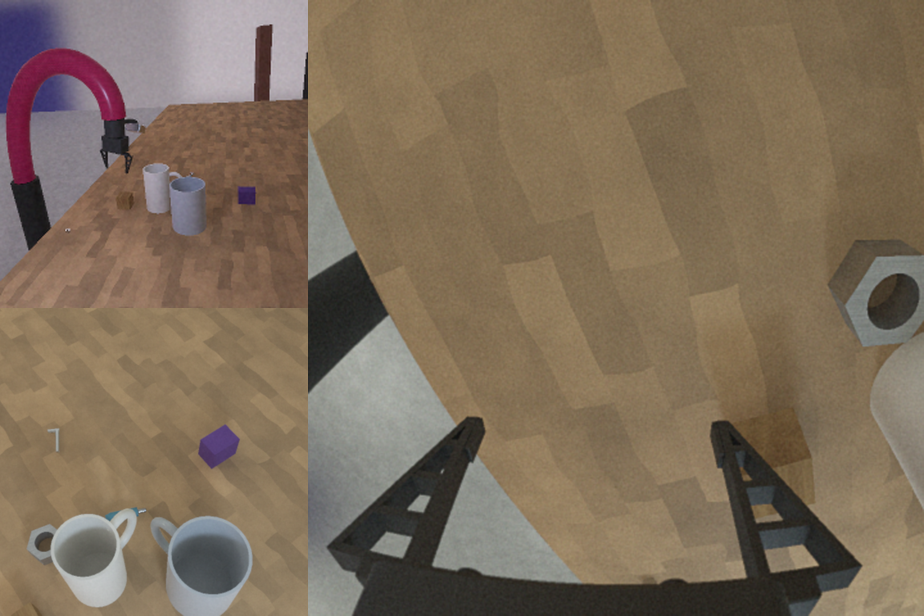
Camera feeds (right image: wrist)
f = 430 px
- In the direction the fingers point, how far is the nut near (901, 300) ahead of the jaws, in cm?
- 4.8 centimeters
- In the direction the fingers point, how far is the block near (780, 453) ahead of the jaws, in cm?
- 3.5 centimeters
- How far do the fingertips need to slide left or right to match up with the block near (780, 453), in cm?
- right 7.5 centimeters
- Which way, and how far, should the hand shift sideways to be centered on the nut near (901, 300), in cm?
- right 12.5 centimeters
